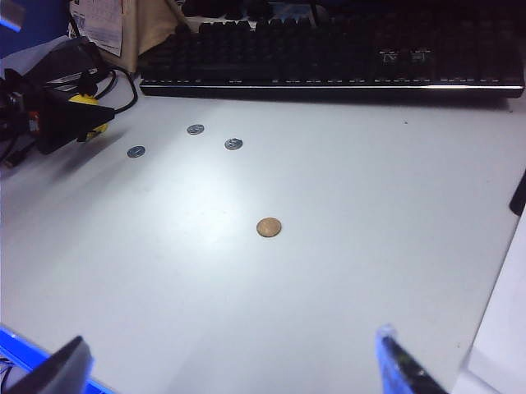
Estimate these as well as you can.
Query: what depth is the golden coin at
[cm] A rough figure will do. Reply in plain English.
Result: Judging by eye, the golden coin is 30cm from the camera.
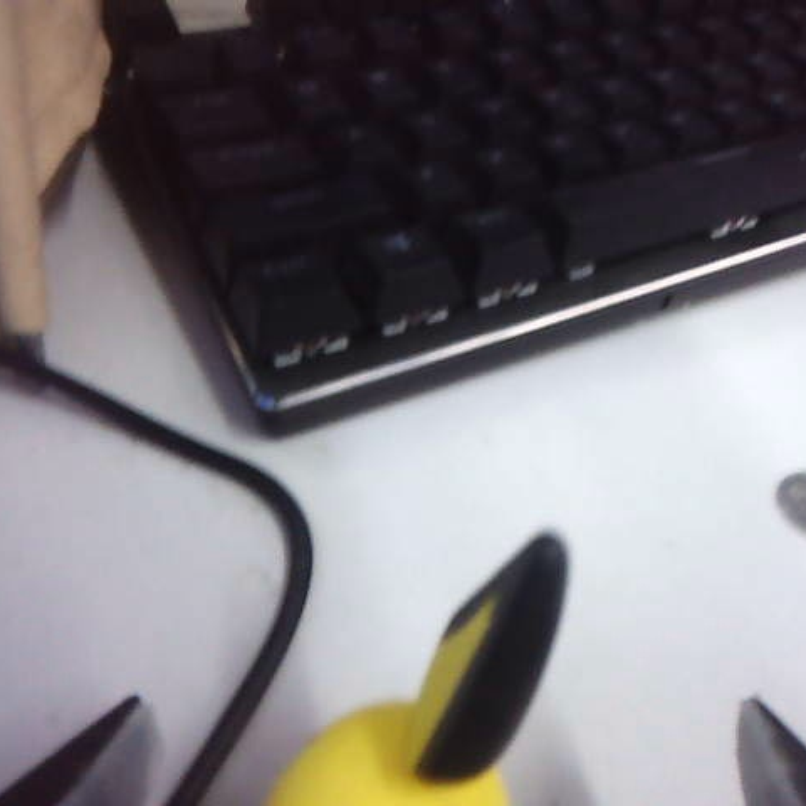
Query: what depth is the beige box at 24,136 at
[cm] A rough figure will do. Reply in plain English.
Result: Judging by eye, the beige box at 24,136 is 15cm from the camera.
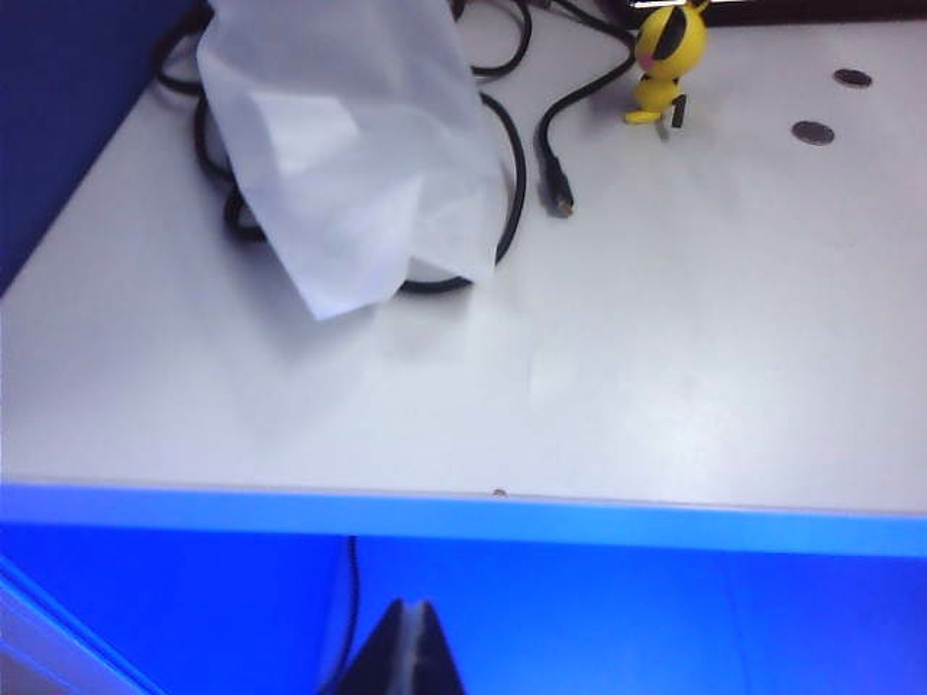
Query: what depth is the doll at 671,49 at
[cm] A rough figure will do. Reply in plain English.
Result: Judging by eye, the doll at 671,49 is 28cm from the camera.
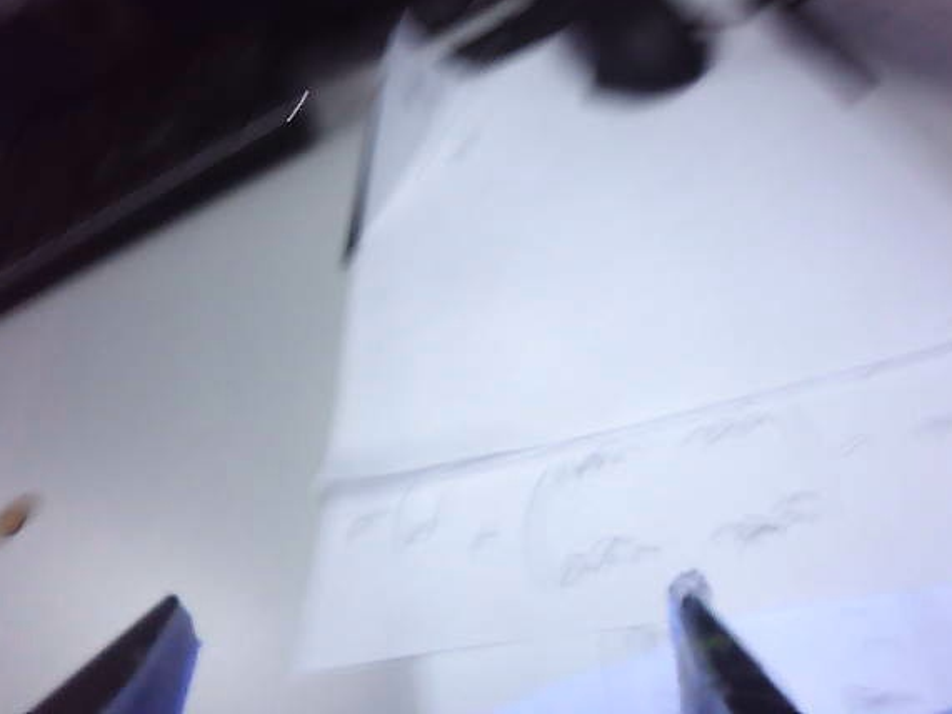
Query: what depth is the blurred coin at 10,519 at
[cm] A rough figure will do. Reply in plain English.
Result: Judging by eye, the blurred coin at 10,519 is 32cm from the camera.
